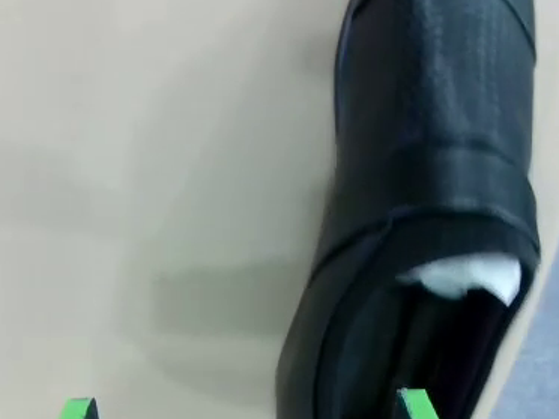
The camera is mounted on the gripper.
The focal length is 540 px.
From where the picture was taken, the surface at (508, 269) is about 15.4 centimetres away.
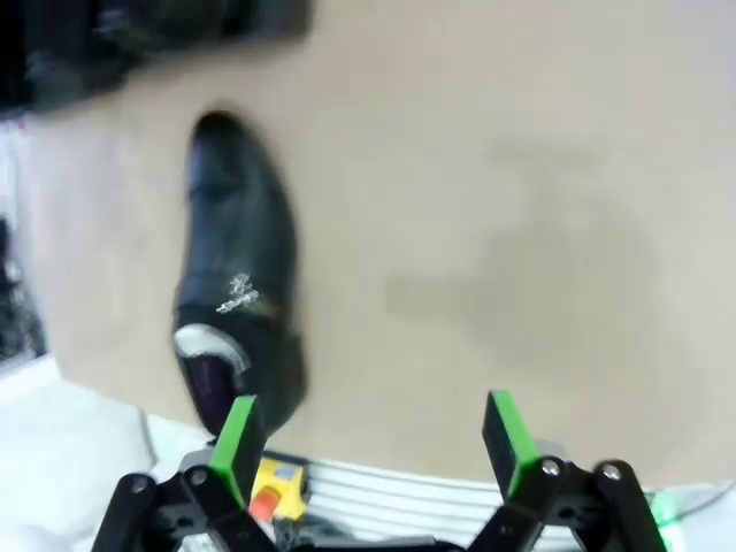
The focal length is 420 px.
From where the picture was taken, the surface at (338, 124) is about 31.3 centimetres away.
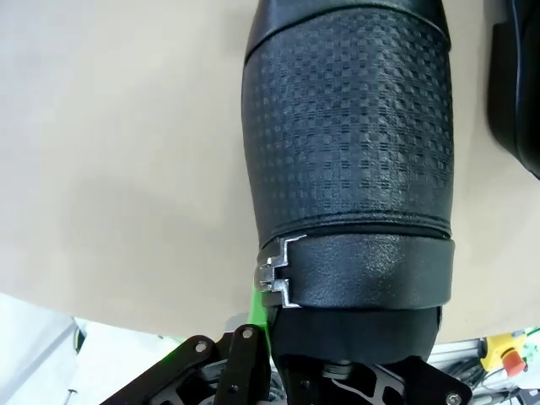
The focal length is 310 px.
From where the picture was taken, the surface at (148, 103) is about 15.1 centimetres away.
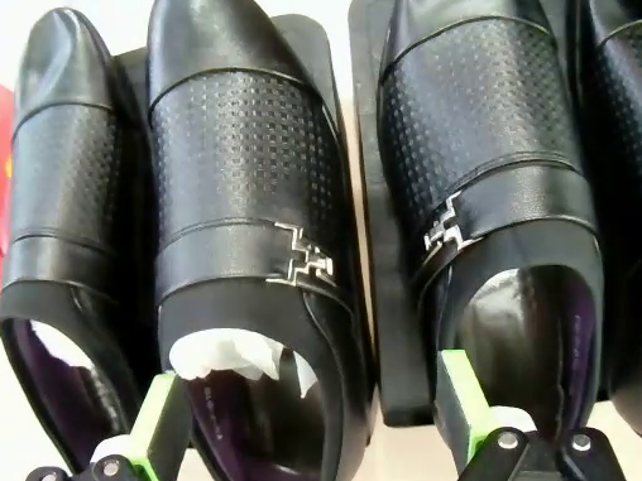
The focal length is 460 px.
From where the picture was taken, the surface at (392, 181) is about 21.7 centimetres away.
